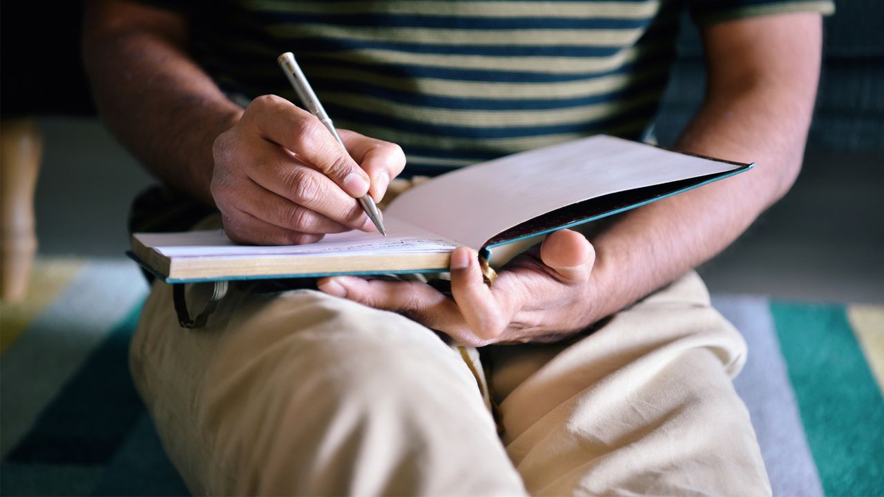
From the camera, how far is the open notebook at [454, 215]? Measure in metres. about 0.54 metres
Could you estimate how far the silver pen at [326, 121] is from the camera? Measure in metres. about 0.50 metres
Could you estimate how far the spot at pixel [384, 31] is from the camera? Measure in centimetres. about 65 centimetres
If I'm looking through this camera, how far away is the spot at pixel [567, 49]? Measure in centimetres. about 67 centimetres
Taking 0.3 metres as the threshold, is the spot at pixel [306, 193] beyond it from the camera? yep
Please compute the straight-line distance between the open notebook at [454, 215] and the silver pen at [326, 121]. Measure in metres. about 0.08 metres
